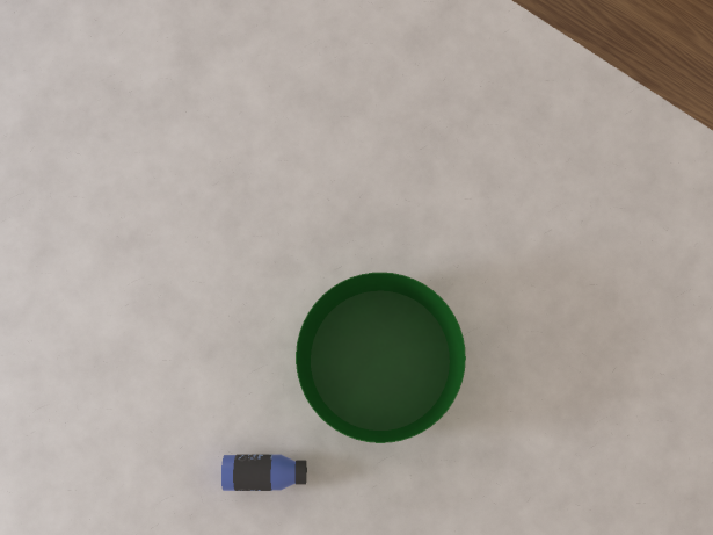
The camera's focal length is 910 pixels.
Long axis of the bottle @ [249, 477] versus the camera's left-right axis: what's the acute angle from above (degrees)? 0°
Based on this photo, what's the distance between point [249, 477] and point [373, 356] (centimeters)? 22.2 cm
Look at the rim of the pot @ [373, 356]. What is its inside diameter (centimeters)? 20.4 cm
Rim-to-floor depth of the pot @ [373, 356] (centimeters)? 10.5 cm
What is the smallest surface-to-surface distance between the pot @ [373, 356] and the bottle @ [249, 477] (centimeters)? 6.2 cm
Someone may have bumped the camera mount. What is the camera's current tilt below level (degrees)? 82°
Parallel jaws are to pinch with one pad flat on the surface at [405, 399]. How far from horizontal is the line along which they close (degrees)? 90°
